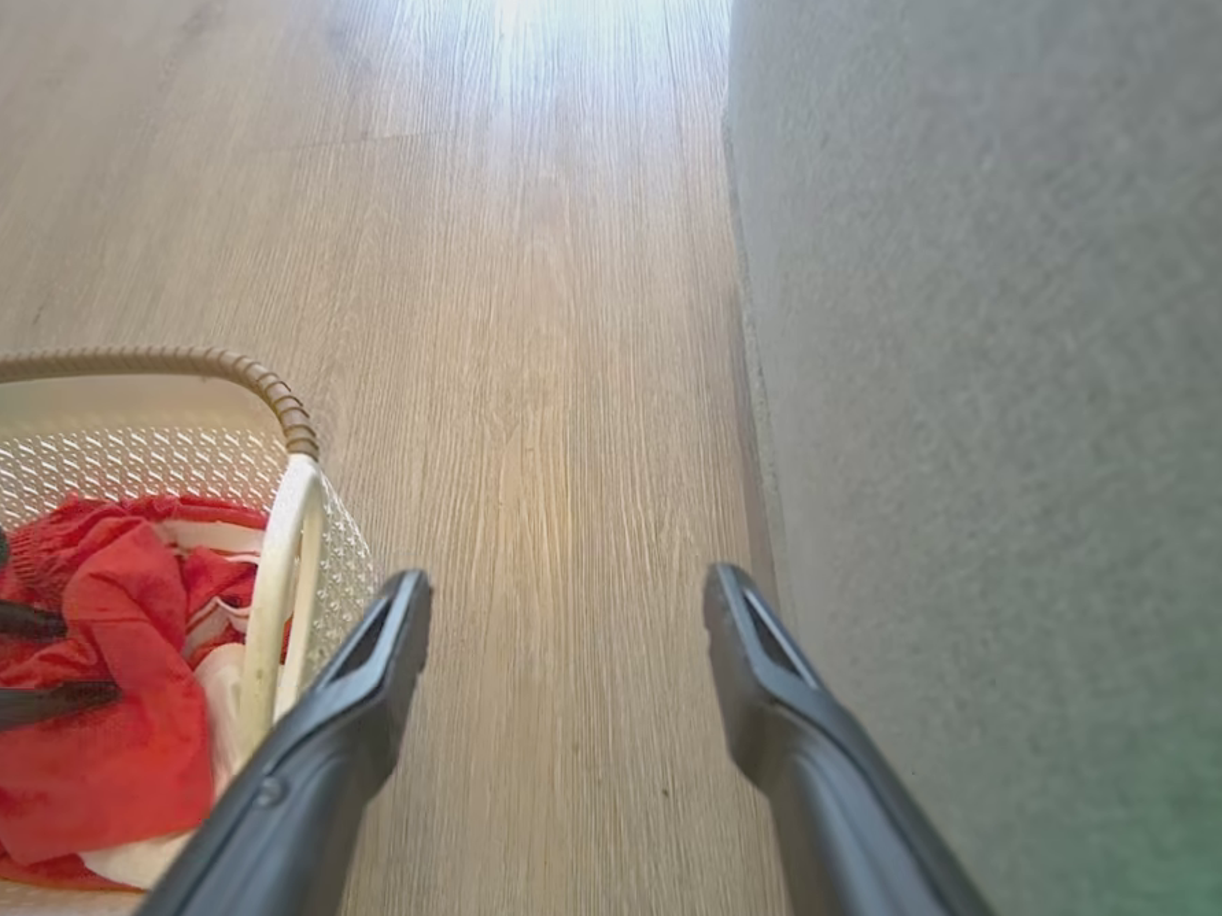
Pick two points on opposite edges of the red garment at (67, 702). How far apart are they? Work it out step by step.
Real size ≈ 18.2 cm
Edges: (34, 882), (105, 502)
Size in pixels = √((105 − 34)² + (882 − 502)²) = 387 px
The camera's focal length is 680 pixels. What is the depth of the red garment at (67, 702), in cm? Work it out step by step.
Distance = focal length × real size / size in pixels = 680 × 18.2 / 387 = 32.0 cm
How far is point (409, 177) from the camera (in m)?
0.548
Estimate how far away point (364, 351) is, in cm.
47.5
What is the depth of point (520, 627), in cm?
37.9
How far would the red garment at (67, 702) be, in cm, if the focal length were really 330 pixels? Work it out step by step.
Distance = focal length × real size / size in pixels = 330 × 18.2 / 387 = 15.5 cm
